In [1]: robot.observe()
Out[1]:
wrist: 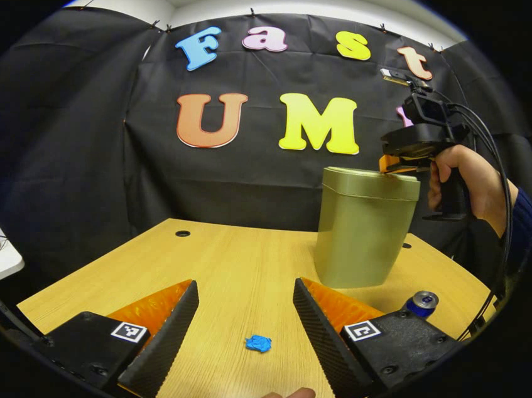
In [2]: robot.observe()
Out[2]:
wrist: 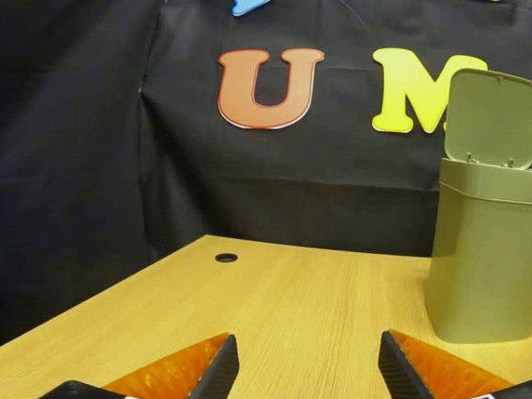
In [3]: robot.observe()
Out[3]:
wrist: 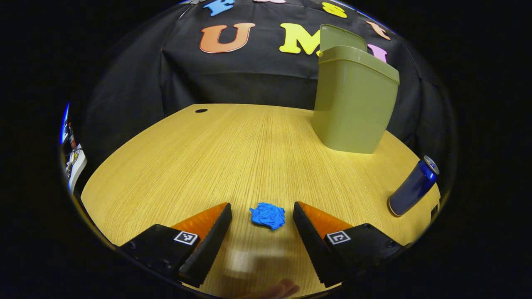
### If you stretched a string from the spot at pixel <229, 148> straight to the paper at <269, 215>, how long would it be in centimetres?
Approximately 17.2 centimeters.

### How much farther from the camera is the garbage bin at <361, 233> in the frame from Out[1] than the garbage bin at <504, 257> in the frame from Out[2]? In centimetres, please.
8.8 centimeters.

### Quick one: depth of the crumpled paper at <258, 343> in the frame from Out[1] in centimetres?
Approximately 21.8 centimeters.

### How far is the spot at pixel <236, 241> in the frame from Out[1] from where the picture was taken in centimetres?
Approximately 59.9 centimeters.

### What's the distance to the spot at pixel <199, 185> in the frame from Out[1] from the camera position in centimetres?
Approximately 74.6 centimeters.

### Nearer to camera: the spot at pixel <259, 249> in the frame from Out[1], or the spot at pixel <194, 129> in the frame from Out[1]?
The spot at pixel <259, 249> in the frame from Out[1].

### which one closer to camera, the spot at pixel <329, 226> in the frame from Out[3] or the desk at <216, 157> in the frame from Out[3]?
The spot at pixel <329, 226> in the frame from Out[3].

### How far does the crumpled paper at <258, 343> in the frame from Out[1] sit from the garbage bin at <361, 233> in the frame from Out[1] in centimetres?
Approximately 27.7 centimeters.

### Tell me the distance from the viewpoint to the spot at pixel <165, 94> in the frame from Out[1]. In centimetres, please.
Approximately 69.0 centimeters.

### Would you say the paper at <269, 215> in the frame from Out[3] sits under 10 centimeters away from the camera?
No.

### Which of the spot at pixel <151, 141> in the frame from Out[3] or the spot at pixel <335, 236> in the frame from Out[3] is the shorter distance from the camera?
The spot at pixel <335, 236> in the frame from Out[3].

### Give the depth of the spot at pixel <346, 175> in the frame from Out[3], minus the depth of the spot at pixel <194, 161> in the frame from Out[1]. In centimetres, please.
-52.4 centimeters.

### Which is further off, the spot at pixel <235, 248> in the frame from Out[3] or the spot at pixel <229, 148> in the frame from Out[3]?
The spot at pixel <229, 148> in the frame from Out[3].

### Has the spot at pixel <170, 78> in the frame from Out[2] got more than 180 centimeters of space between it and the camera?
No.

